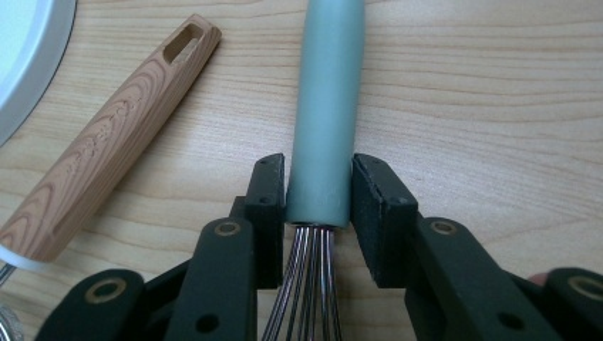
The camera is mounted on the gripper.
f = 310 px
- depth reading for the spot at 177,162: 13.8 cm
- estimated depth of the spot at 19,212: 11.2 cm
- the spot at 549,157 range from camera: 11.6 cm
- Euclidean distance the spot at 330,304 to the spot at 117,237: 10.0 cm
- depth reading for the spot at 330,304: 8.9 cm
- sensor-to-spot at 501,98 distance: 12.3 cm
